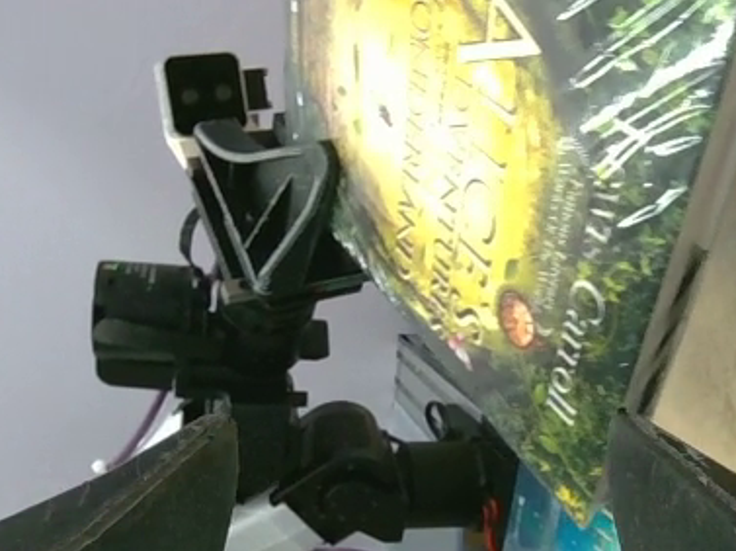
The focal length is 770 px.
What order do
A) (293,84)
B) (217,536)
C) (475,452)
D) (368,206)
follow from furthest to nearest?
(475,452) > (293,84) > (368,206) > (217,536)

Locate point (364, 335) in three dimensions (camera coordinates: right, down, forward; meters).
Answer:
(-0.003, 0.065, 0.826)

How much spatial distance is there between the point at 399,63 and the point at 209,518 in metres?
0.153

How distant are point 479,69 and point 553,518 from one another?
0.890 feet

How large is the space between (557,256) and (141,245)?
0.642 metres

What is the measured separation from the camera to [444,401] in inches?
26.48

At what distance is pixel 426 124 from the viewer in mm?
229

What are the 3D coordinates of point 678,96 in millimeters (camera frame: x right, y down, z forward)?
(57, -33, 140)

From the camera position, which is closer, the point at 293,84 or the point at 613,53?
the point at 613,53

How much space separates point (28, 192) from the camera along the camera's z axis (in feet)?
2.441

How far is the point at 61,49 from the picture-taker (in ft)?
2.416

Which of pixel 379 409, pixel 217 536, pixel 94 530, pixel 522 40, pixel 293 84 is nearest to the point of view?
pixel 94 530

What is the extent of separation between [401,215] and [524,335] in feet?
0.234

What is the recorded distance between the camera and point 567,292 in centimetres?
18.2

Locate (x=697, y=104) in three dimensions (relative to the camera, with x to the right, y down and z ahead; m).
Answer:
(0.059, -0.031, 0.136)

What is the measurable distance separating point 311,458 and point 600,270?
352 millimetres

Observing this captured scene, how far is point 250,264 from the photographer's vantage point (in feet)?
1.146

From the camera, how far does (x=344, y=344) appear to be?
32.43 inches

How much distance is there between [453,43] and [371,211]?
8.5 cm

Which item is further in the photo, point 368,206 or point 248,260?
point 248,260

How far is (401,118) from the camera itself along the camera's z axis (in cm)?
24.3

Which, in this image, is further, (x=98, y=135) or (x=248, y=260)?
(x=98, y=135)

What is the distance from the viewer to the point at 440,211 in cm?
23.1
